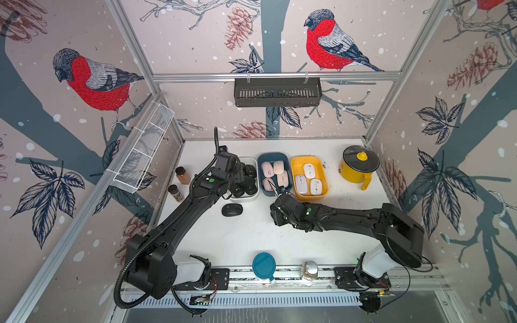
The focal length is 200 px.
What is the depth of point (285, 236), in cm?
85.5
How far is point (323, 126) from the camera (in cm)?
121.7
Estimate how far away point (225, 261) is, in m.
0.80
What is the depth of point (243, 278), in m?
0.76
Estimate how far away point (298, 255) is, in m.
0.81
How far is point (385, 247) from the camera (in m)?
0.46
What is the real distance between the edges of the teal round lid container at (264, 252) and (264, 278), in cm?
8.5
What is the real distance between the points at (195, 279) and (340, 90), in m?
1.04
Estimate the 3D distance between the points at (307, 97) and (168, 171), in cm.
87.8
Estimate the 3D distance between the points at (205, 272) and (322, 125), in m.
0.98
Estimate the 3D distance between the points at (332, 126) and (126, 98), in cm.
108.1
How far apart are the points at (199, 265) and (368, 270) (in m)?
0.54
